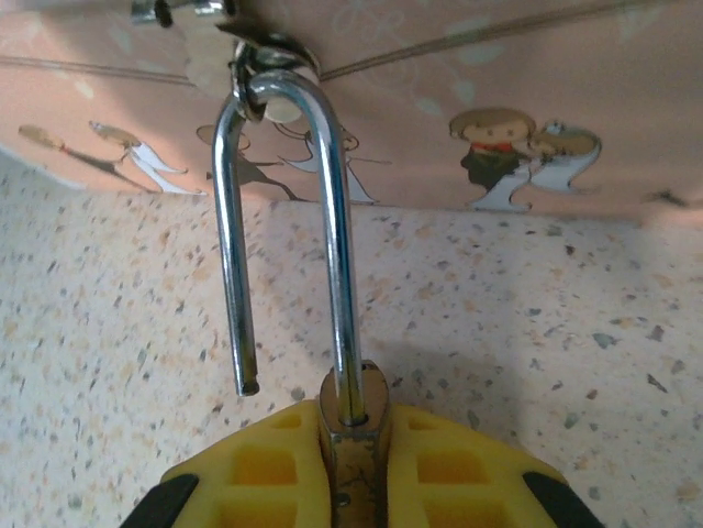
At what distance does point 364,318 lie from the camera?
0.11 m

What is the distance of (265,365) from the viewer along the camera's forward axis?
0.11m

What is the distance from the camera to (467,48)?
0.205 feet

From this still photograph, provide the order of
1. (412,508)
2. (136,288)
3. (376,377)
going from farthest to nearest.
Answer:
(136,288) > (376,377) > (412,508)

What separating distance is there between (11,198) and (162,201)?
75 millimetres

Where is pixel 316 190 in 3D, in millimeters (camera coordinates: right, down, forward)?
(-10, -20, 114)

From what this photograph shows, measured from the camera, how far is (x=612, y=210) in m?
0.10

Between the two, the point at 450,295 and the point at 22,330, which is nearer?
the point at 450,295

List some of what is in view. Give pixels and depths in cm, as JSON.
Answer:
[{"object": "hasp", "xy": [264, 62], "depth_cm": 6.8}, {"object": "padlock", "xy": [353, 441], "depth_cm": 7.1}]

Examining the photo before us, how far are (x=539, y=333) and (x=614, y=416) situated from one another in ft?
0.07

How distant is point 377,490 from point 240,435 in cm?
2.6

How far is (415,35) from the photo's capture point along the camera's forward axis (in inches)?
2.46

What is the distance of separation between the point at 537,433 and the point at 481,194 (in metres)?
0.05

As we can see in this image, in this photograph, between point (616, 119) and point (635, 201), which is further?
point (635, 201)

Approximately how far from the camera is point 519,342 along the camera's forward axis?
96 mm

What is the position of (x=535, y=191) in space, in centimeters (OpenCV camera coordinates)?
(4.0, -1.7, 9.3)

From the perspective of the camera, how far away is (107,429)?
0.395 ft

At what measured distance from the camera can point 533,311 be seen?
97mm
